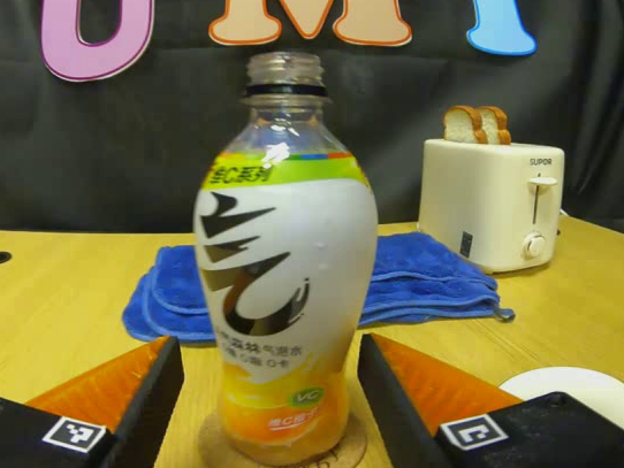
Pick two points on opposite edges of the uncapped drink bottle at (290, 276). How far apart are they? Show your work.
Physical span ≈ 5.3 cm
Endpoints: (201, 282), (371, 272)
Span in the image = √((371 − 201)² + (282 − 272)²) = 170 px
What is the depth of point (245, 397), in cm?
11.9
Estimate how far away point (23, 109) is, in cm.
53.5
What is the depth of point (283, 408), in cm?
11.5
